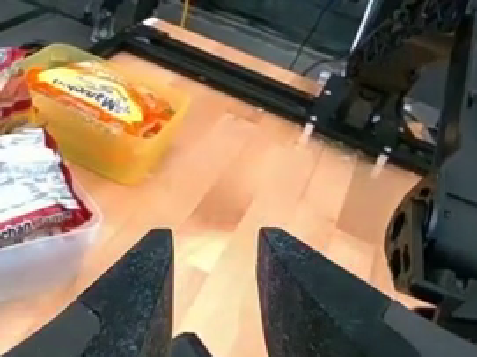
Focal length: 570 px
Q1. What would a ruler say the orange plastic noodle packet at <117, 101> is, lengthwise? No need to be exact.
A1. I make the orange plastic noodle packet at <117, 101> about 134mm.

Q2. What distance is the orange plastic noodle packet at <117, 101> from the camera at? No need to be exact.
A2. The orange plastic noodle packet at <117, 101> sits about 593mm away.

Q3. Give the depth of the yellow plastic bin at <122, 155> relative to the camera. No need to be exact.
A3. Looks like 582mm.

